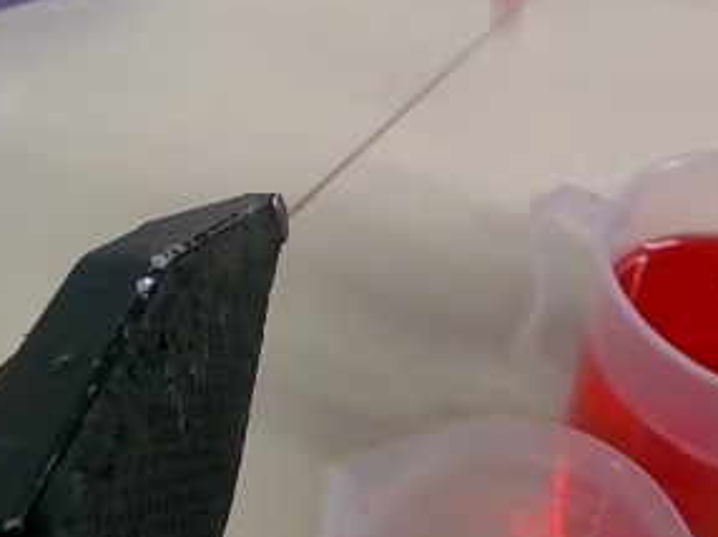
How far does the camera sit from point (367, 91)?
44.7 cm

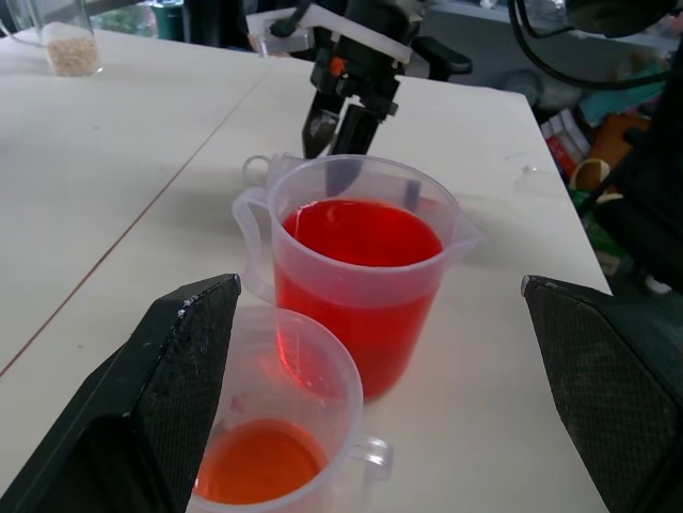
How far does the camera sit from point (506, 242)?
34.8 cm

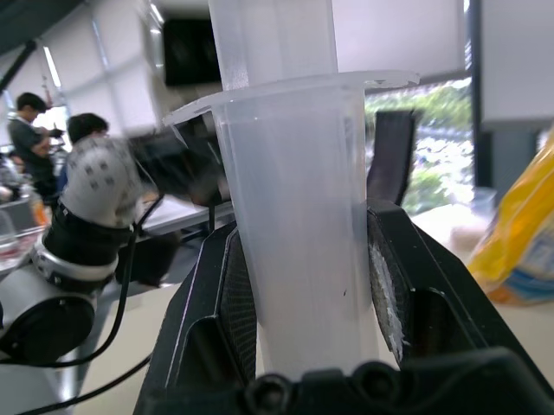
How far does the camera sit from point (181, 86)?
17.1 cm

